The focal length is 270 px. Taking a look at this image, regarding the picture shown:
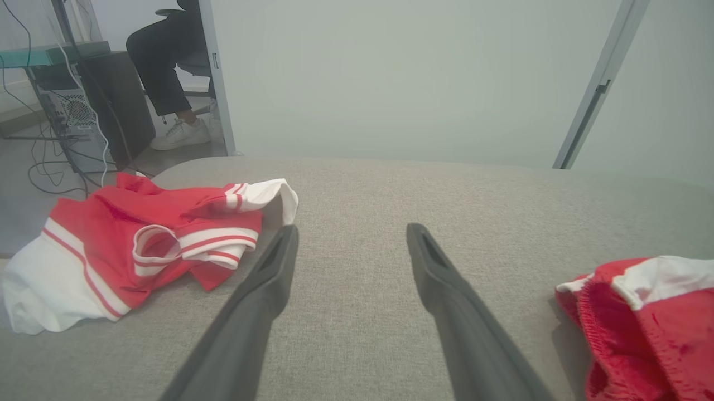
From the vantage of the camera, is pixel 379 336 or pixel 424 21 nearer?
pixel 379 336

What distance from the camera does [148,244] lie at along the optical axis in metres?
0.22

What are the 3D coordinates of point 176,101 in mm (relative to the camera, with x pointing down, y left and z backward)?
(-599, 952, -1410)

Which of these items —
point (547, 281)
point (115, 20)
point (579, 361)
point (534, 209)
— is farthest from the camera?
point (115, 20)

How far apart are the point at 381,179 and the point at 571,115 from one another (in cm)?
69.6

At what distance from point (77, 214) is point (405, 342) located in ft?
1.06

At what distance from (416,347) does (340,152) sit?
68.4 cm

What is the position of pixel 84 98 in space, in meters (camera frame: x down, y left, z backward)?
(-0.405, 0.945, -0.897)

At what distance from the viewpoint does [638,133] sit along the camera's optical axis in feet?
2.55

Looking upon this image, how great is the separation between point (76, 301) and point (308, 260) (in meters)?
0.18

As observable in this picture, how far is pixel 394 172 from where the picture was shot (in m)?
0.45

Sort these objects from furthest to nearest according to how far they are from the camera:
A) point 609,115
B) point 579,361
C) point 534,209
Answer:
point 609,115 > point 534,209 > point 579,361

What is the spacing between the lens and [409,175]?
0.43 metres

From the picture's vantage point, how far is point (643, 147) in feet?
2.63

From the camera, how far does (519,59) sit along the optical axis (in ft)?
2.22

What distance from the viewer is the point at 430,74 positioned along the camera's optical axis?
700 mm

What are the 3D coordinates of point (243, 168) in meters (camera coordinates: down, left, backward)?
(-0.074, 0.183, -0.439)

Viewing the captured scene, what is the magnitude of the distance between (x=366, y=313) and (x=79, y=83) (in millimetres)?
1249

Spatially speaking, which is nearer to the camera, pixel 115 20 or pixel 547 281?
pixel 547 281

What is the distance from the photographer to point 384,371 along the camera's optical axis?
19.2 centimetres

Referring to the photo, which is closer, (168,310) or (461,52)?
(168,310)

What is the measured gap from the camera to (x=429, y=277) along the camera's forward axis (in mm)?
78

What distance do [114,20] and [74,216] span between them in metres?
2.54
